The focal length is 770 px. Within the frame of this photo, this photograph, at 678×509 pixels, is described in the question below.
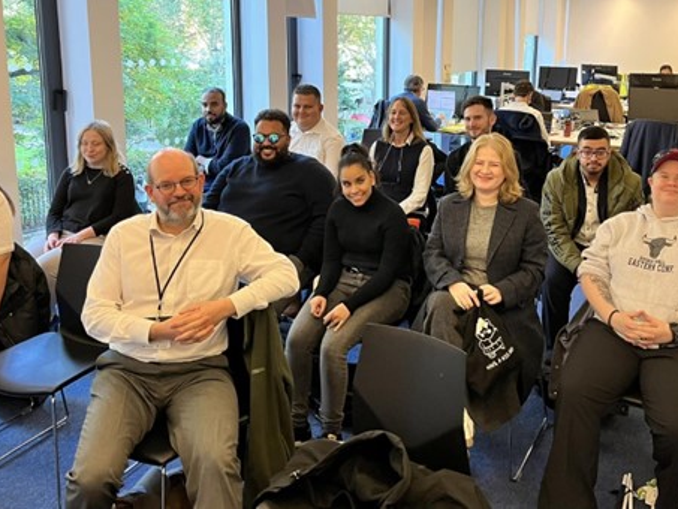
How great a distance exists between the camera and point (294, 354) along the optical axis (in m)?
2.97

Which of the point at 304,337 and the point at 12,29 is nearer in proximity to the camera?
the point at 304,337

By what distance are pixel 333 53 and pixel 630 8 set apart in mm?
9195

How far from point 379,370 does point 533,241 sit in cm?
101

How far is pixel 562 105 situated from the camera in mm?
9217

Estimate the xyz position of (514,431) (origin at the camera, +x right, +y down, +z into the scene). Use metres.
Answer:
(0.71, 0.71, 3.08)

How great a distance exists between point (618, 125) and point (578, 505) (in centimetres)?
553

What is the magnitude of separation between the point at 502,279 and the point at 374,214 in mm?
550

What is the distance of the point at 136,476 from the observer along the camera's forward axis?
2.81m

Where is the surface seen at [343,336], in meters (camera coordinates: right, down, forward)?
(0.02, 0.31, 2.88)

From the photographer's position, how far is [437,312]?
2.84 m

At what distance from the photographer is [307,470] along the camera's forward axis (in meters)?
1.87

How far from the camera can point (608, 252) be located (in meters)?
2.65

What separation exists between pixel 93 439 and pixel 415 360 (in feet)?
2.94

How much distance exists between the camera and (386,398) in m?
2.17

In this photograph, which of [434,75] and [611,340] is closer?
[611,340]

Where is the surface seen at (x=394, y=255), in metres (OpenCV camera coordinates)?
(0.22, 0.00, 2.98)

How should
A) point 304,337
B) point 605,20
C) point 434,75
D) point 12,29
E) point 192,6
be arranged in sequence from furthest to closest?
1. point 605,20
2. point 434,75
3. point 192,6
4. point 12,29
5. point 304,337

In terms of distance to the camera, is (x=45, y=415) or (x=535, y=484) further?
(x=45, y=415)

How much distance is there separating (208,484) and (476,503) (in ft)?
2.31

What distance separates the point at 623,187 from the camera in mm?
3373

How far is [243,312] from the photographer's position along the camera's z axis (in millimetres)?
2255

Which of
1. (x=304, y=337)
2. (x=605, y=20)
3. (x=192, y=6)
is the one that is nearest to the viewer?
(x=304, y=337)
